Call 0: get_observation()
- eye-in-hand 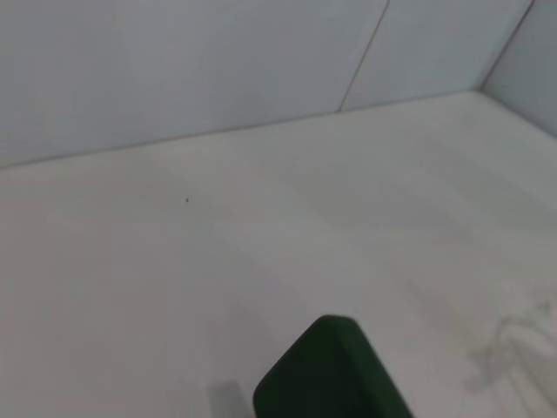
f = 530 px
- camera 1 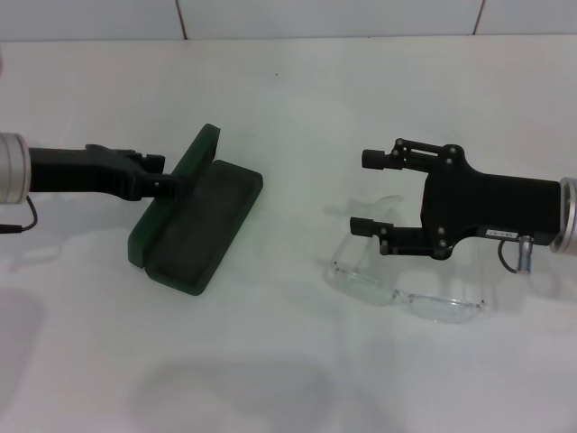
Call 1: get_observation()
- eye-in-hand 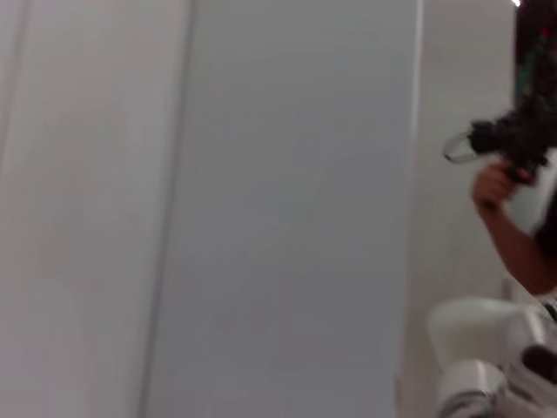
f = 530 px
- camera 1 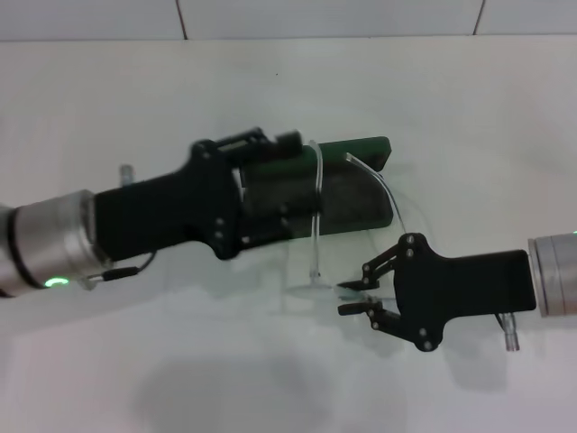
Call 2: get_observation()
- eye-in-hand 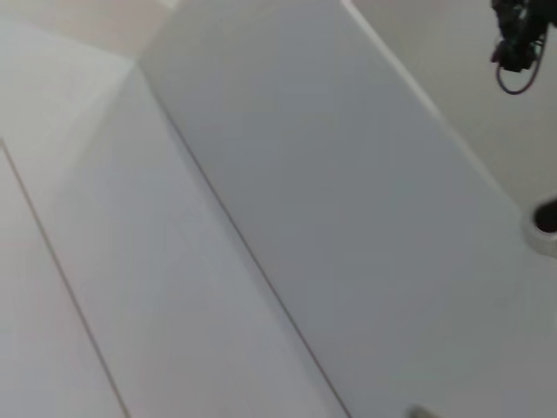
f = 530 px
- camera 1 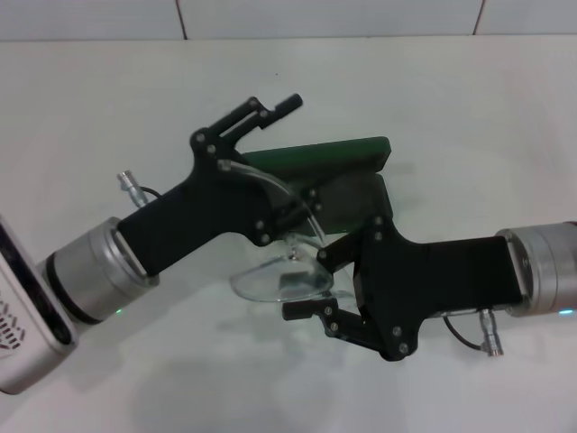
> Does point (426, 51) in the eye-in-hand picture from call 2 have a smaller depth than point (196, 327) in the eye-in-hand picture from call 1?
no
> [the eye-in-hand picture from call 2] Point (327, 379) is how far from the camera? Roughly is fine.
78 cm
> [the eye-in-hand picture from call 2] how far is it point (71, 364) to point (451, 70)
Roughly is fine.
95 cm
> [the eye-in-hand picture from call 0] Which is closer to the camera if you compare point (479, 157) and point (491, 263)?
point (491, 263)
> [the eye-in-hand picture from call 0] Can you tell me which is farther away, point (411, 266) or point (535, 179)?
point (535, 179)
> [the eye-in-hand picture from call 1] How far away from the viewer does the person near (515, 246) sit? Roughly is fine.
108 cm
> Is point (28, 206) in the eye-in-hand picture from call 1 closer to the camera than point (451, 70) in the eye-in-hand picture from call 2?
yes
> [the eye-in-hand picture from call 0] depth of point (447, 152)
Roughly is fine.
60 cm
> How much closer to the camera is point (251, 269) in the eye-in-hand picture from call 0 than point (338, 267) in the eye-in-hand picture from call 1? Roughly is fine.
39 cm
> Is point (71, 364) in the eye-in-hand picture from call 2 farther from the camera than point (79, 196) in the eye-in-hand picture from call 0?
yes
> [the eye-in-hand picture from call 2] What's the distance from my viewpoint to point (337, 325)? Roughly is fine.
78 cm
